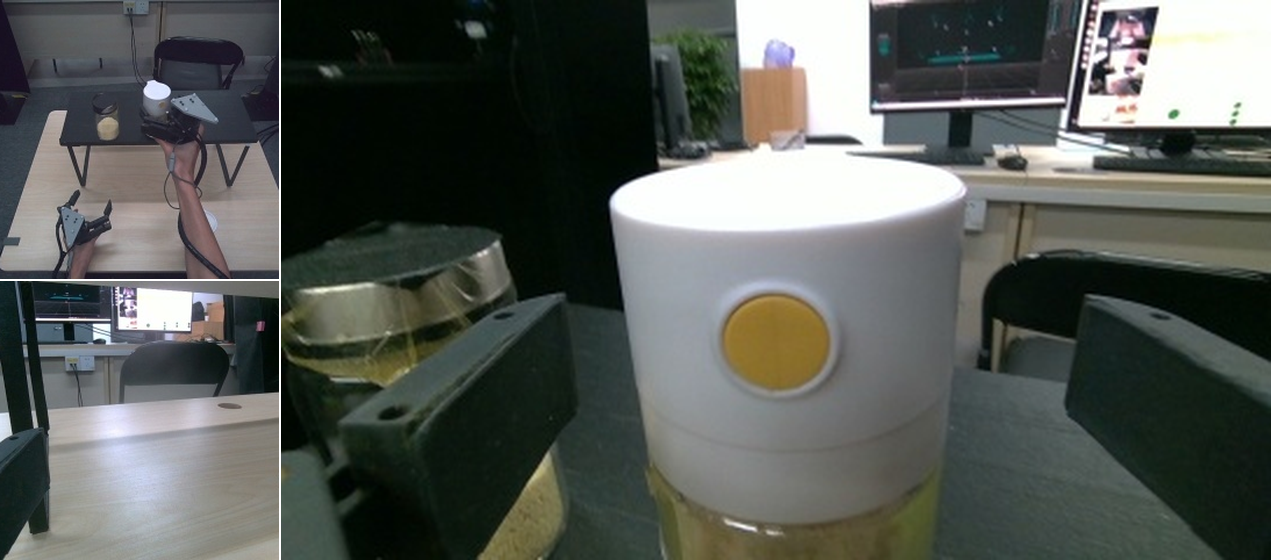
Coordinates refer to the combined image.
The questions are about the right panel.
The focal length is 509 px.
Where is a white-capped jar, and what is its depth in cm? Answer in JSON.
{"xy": [788, 374], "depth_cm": 6.7}
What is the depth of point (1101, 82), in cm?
138.6
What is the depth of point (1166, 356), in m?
0.074
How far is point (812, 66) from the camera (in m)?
4.401
